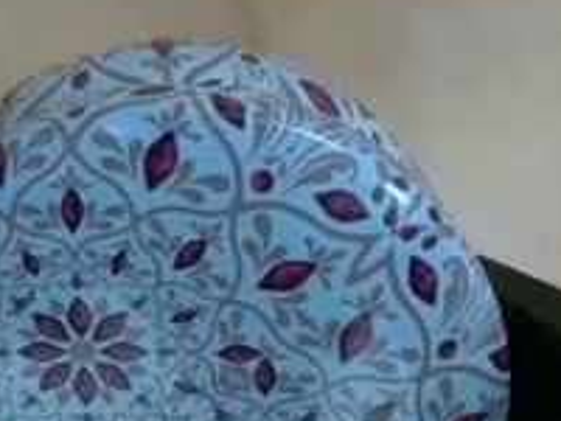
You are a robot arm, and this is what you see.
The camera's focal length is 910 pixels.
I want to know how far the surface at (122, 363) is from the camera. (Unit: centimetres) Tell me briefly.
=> The surface at (122, 363) appears at a camera distance of 8.2cm.
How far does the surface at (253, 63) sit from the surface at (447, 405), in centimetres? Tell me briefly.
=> A string stretched from the surface at (447, 405) to the surface at (253, 63) would measure 3.6cm.
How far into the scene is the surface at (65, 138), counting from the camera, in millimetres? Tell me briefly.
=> The surface at (65, 138) has a depth from the camera of 75mm.
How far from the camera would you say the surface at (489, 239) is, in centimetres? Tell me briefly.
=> The estimated depth of the surface at (489, 239) from the camera is 16.1cm.
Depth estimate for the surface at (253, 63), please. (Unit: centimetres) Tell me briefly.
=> The camera sees the surface at (253, 63) at a depth of 8.3cm.
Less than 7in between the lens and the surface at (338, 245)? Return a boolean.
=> True
